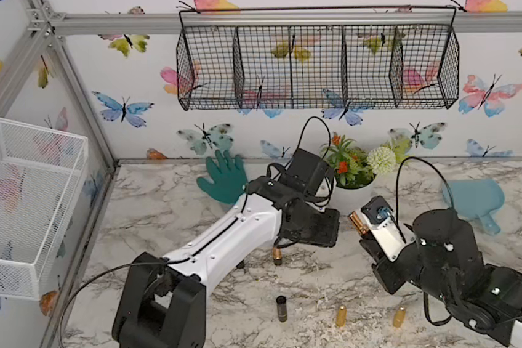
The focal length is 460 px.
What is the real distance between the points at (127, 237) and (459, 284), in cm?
80.4
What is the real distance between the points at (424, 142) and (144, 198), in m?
0.740
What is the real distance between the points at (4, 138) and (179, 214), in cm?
43.0
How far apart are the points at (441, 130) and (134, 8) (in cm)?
77.9
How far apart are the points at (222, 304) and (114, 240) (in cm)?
32.1
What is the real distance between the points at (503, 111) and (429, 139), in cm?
18.9
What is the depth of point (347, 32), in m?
0.954
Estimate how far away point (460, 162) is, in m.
1.234
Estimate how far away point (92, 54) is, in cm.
103.1
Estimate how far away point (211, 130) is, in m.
1.208
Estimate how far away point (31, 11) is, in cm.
91.3
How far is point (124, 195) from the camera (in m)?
1.164
